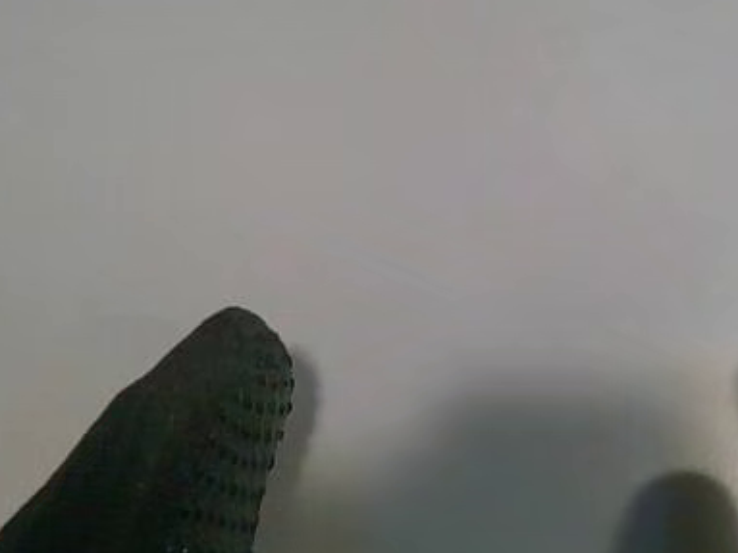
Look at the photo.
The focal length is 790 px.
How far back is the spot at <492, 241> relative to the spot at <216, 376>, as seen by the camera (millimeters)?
45 mm

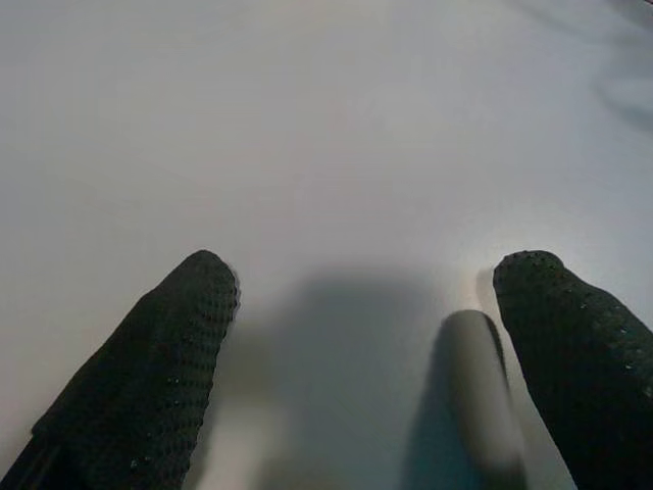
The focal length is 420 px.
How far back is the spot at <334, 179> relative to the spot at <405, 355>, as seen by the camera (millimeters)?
27 mm

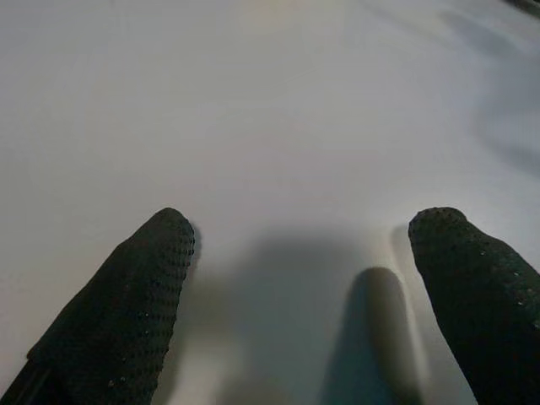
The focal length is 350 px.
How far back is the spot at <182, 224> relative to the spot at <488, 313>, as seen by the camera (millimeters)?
27 mm

